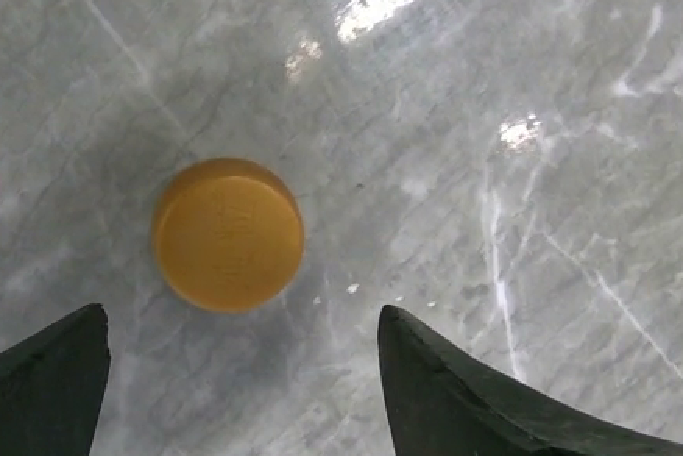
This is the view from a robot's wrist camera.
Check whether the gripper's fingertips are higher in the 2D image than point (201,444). yes
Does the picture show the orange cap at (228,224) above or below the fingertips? above
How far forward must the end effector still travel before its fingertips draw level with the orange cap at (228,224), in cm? 2.4 centimetres
